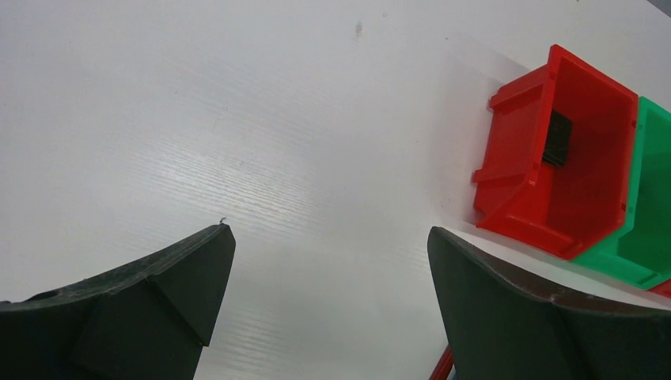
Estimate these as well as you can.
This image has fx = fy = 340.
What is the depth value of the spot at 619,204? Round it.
Around 32 cm.

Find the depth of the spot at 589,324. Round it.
Roughly 5 cm.

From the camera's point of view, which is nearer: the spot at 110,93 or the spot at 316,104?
the spot at 110,93

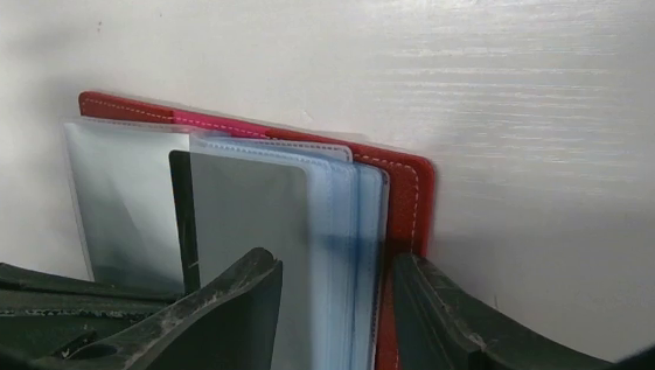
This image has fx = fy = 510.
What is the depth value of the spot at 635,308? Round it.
Around 13 cm.

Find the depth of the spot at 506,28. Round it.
Roughly 12 cm.

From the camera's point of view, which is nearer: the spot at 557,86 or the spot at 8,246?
the spot at 557,86

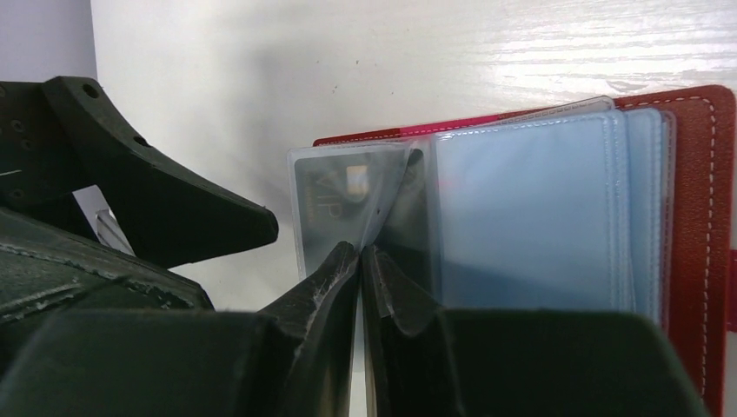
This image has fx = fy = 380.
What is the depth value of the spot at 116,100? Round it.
Around 44 cm.

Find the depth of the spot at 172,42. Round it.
Roughly 31 cm.

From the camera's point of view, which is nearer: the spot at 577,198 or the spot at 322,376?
the spot at 322,376

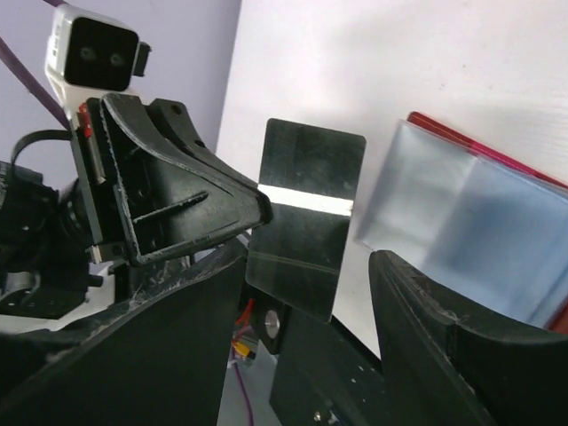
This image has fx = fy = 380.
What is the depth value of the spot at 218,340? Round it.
Around 12 cm.

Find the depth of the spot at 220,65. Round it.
Roughly 66 cm.

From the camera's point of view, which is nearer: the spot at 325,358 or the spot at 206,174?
the spot at 206,174

